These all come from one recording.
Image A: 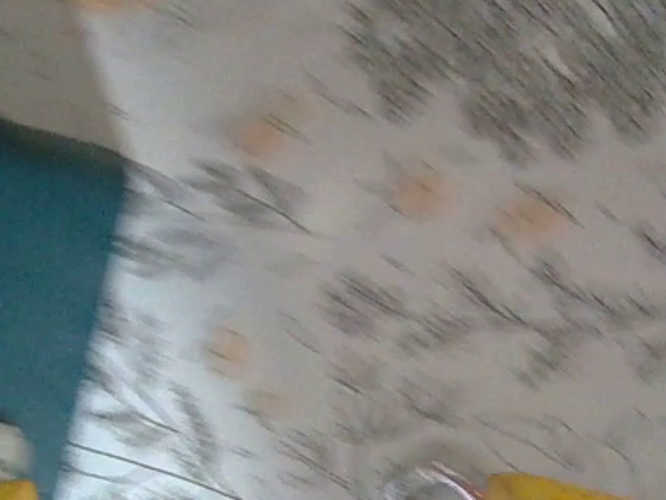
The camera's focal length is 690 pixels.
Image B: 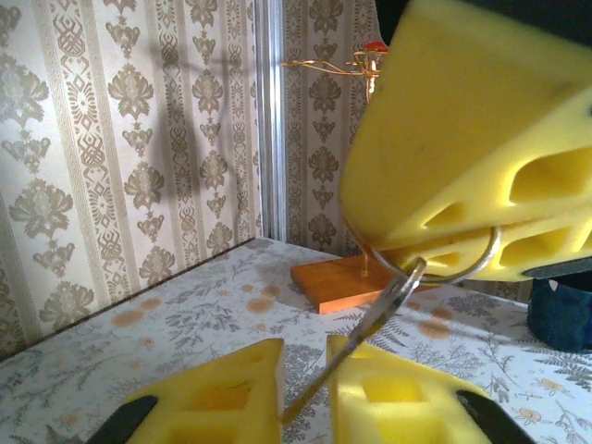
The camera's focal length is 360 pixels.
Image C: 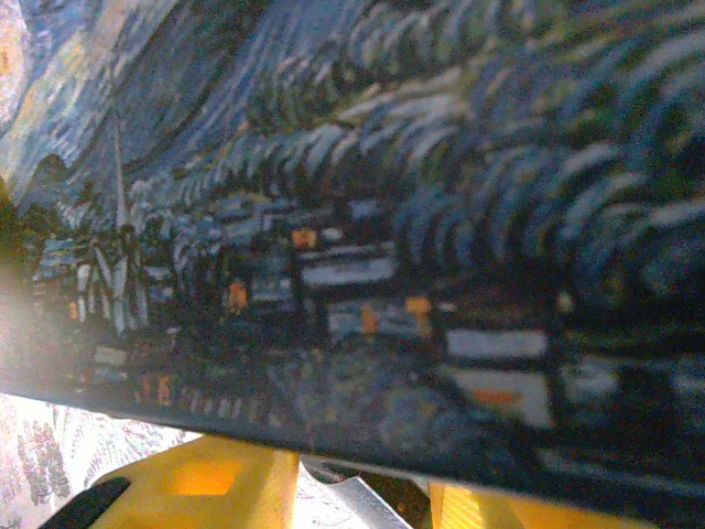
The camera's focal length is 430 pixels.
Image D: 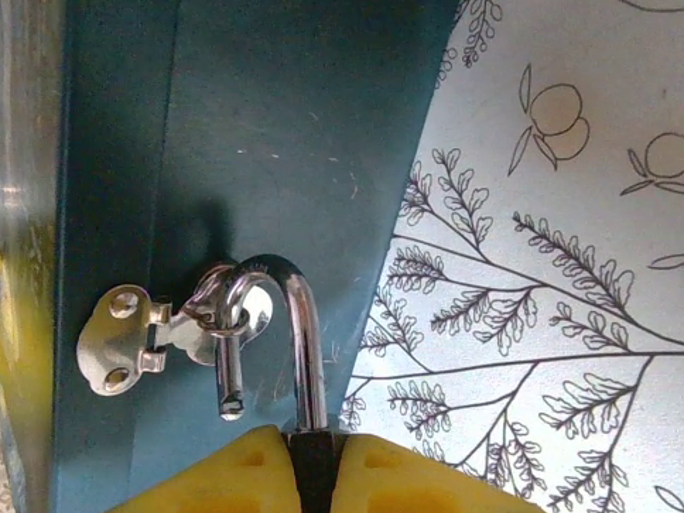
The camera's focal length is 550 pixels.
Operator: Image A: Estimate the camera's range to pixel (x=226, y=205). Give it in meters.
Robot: 0.196 m
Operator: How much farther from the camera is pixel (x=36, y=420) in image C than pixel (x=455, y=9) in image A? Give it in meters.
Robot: 0.077 m
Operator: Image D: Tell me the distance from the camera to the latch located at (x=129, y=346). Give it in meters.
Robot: 0.086 m
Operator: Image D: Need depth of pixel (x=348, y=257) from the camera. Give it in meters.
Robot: 0.120 m
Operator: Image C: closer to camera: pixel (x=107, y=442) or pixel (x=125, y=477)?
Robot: pixel (x=125, y=477)
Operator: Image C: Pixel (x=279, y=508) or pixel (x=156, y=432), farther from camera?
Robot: pixel (x=156, y=432)
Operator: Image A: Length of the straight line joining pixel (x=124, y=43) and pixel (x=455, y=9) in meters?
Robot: 0.096 m
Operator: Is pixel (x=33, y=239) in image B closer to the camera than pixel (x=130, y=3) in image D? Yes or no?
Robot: no
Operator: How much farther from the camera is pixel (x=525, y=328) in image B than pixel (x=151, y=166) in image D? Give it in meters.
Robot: 0.386 m
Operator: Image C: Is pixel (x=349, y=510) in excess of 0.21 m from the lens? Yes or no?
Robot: no
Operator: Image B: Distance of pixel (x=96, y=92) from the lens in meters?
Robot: 0.463 m
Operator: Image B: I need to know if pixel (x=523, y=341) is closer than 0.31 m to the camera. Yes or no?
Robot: no
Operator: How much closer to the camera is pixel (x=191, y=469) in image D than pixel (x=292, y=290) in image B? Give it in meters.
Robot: 0.483 m
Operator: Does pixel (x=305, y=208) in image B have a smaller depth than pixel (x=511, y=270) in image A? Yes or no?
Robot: no
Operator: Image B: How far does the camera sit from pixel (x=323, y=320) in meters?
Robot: 0.487 m
